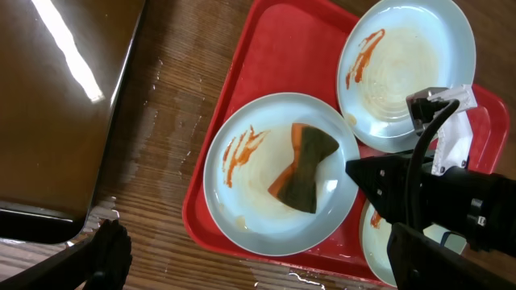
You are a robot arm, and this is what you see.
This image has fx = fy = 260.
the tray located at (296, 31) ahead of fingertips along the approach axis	25 cm
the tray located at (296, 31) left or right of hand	right
